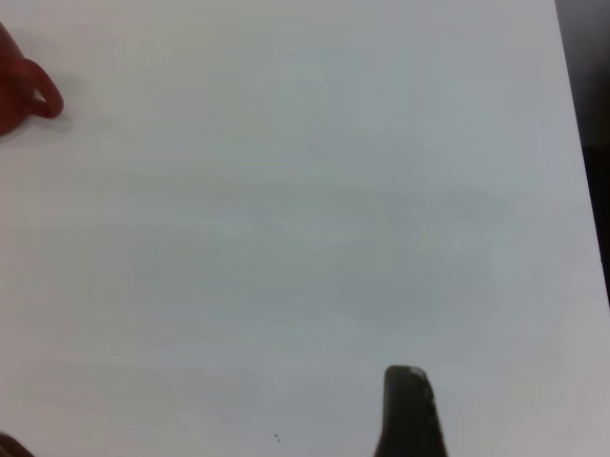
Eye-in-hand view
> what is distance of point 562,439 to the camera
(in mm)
That's 459 mm.
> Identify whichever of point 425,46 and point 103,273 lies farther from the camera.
The farther one is point 425,46.
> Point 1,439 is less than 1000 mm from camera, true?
Yes
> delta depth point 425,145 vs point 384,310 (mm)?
Around 80 mm deeper.
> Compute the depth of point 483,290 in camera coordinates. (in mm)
It's 515 mm away.
